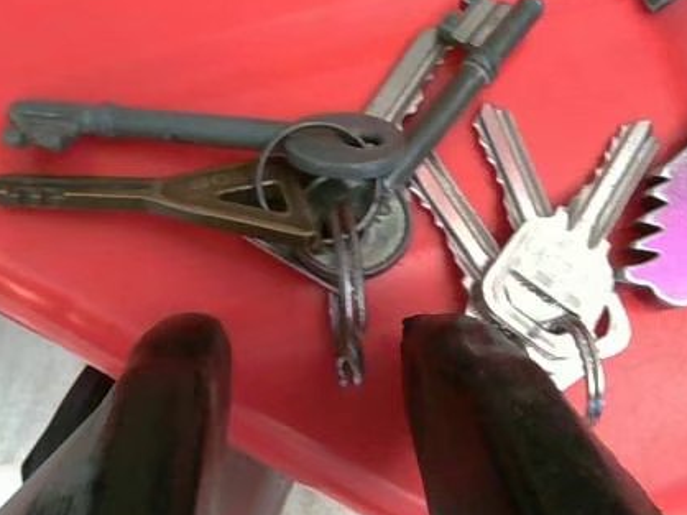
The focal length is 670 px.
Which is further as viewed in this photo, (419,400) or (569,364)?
(569,364)

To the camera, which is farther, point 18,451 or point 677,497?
point 18,451

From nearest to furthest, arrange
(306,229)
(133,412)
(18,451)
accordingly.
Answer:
1. (133,412)
2. (306,229)
3. (18,451)

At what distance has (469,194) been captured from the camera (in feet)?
0.391

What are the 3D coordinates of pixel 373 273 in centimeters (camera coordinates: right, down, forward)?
(0.5, 0.3, 11.1)

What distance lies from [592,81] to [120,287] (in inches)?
3.64

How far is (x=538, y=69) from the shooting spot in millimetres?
127

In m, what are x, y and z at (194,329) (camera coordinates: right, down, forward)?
(-0.019, 0.009, 0.084)

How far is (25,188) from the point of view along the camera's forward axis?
10.8 cm

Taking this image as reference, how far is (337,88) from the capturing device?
12.4cm

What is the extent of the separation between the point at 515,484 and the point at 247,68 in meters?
0.090

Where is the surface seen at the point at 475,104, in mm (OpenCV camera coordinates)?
(24, -28, 125)

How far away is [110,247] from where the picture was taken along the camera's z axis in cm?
11.2

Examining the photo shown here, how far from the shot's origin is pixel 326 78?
124 mm

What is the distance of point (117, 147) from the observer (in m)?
0.115

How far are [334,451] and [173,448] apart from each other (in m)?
0.045

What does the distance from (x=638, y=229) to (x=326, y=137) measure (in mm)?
56

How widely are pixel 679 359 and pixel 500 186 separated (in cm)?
4.3

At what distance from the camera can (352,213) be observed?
10.8 centimetres

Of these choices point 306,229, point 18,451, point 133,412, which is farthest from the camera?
point 18,451

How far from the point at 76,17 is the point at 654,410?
4.92 inches

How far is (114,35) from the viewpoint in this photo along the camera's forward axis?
0.122 metres

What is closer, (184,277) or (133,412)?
(133,412)
